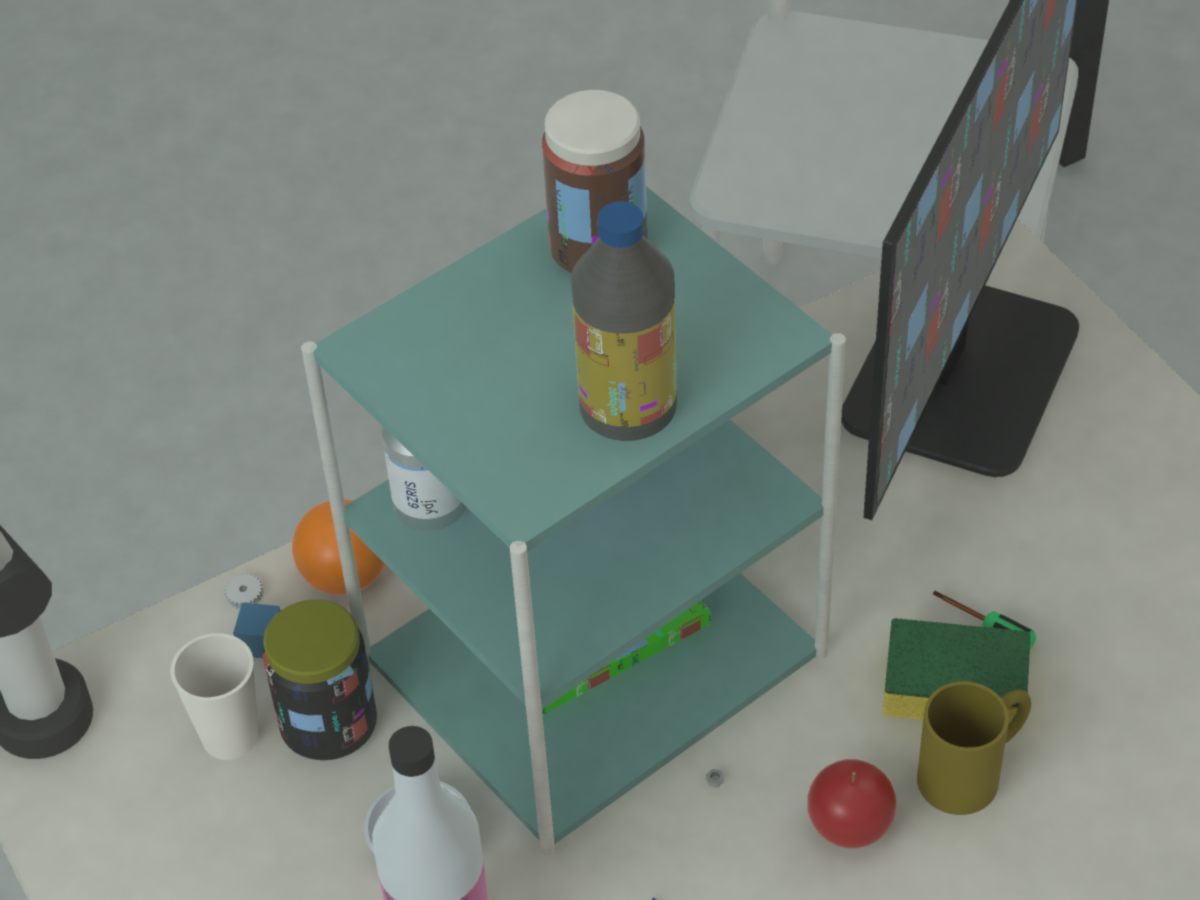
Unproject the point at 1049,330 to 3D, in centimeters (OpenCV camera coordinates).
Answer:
(41.7, -11.1, 228.6)

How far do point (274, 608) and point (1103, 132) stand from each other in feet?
7.049

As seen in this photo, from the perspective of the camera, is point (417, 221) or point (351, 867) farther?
point (417, 221)

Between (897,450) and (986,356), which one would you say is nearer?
(897,450)

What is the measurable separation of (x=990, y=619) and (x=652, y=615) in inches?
13.92

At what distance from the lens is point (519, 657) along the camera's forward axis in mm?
1832

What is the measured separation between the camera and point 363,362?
70.06 inches

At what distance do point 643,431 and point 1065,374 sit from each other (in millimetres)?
678

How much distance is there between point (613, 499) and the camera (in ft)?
6.328

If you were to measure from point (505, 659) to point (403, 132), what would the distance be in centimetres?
218.2

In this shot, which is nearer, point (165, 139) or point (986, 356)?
point (986, 356)

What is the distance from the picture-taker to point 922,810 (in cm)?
196.2

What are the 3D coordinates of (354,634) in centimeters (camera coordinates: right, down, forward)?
(-19.4, 14.6, 194.5)

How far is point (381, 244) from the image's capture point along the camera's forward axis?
3733mm

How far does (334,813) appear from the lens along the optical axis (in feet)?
6.496

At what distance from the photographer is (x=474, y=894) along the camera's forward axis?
1766mm

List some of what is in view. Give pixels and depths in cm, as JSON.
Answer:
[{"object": "mug", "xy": [966, 726], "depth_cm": 197.2}, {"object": "bottle", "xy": [625, 329], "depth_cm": 163.6}]

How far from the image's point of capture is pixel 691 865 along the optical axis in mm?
1937
